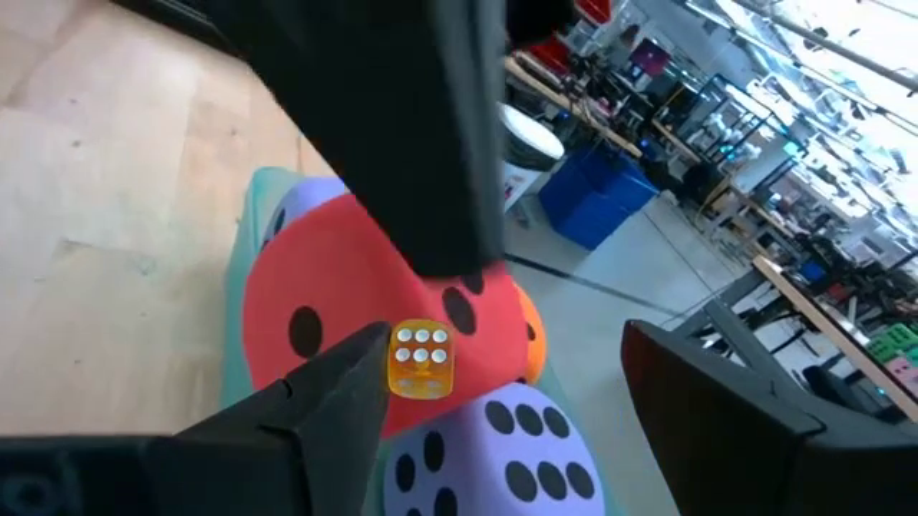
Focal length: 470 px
Q1. If you set aside whichever of the purple die near (495, 459) and the orange die near (422, 353) is farther from the camera, is the purple die near (495, 459) what remains?
A1. No

Q2. After rotating the image 180 degrees, would the purple die near (495, 459) be shown lower than the orange die near (422, 353)?
A2. No

Q3. Applying a synthetic depth-of-field filter focused right near the lens, which would lose less detail, the orange die near (422, 353) or the purple die near (495, 459)?
A3. The orange die

